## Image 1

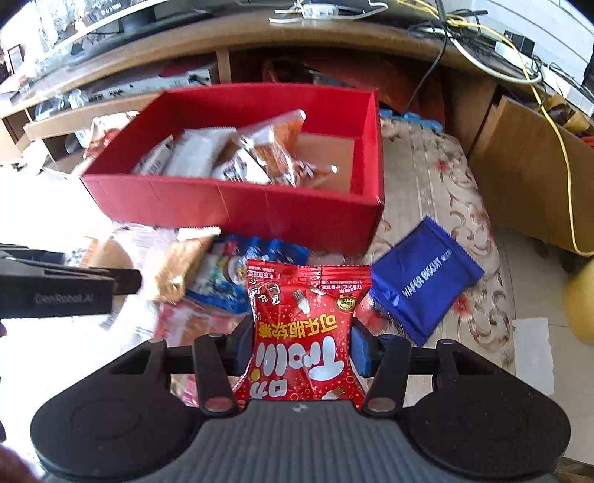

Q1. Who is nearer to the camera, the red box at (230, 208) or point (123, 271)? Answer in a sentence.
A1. Comparing the red box at (230, 208) and point (123, 271), the smaller distance from the camera belongs to point (123, 271).

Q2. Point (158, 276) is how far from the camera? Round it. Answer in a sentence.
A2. The estimated depth of point (158, 276) from the camera is 20 centimetres.

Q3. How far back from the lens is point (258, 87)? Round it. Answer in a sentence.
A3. The camera is separated from point (258, 87) by 28 centimetres.

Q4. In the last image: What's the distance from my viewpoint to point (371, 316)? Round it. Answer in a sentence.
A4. Point (371, 316) appears at a camera distance of 20 centimetres.

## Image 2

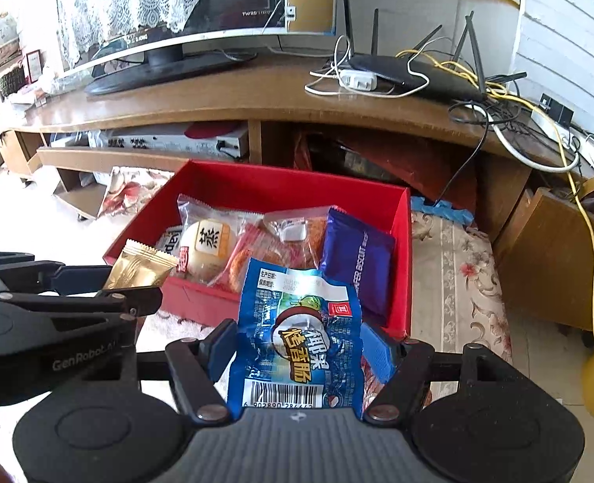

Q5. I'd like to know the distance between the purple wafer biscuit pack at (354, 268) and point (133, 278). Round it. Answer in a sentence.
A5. The distance separating the purple wafer biscuit pack at (354, 268) and point (133, 278) is roughly 18 centimetres.

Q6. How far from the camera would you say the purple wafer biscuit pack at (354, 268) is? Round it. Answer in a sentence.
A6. As far as I can tell, the purple wafer biscuit pack at (354, 268) is 26 centimetres from the camera.

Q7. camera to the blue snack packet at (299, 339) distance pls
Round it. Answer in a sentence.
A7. The blue snack packet at (299, 339) lies at roughly 13 centimetres from the camera.

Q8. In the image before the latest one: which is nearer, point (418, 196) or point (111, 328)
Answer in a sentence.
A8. Looking at point (418, 196) and point (111, 328), what sits nearer the lens is point (111, 328).

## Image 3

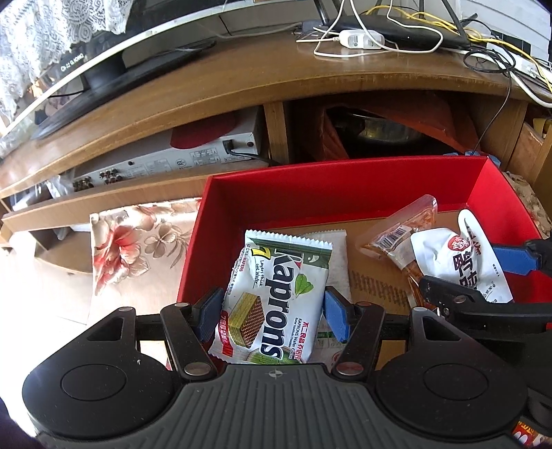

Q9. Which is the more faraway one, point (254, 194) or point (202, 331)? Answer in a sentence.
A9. Between point (254, 194) and point (202, 331), the more distant from the lens is point (254, 194).

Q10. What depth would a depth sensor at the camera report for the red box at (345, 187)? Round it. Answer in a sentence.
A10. The camera depth at the red box at (345, 187) is 22 centimetres.

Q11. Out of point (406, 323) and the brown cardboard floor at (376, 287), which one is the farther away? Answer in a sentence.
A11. Seen from the camera, of point (406, 323) and the brown cardboard floor at (376, 287) the further one is the brown cardboard floor at (376, 287).

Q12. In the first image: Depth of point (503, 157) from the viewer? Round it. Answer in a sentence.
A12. Measured from the camera, point (503, 157) is 31 centimetres away.

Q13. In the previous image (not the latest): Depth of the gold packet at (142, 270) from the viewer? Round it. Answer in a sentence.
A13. The distance from the camera to the gold packet at (142, 270) is 17 centimetres.

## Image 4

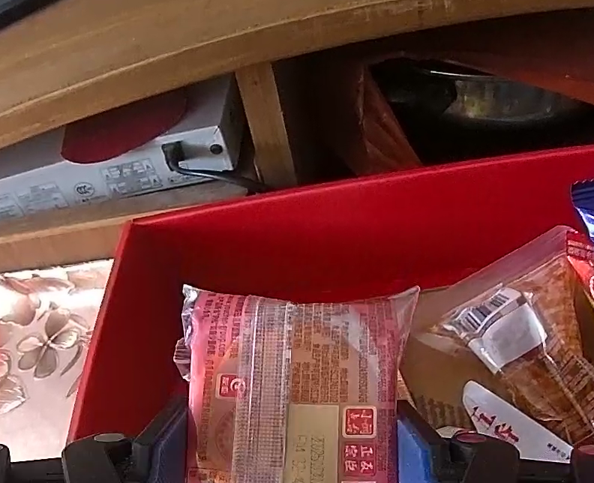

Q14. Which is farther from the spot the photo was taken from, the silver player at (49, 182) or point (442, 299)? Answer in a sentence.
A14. Depth comparison of the silver player at (49, 182) and point (442, 299): the farther is the silver player at (49, 182).

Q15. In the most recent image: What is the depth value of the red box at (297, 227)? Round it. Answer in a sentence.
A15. The camera sees the red box at (297, 227) at a depth of 25 centimetres.

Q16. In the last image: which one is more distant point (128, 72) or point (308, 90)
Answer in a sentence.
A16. Between point (128, 72) and point (308, 90), the greater distance from the camera belongs to point (308, 90).

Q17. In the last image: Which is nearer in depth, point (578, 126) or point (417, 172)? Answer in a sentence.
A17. Of point (578, 126) and point (417, 172), nearest the camera position is point (417, 172).

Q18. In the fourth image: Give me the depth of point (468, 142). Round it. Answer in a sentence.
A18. The camera is separated from point (468, 142) by 39 centimetres.

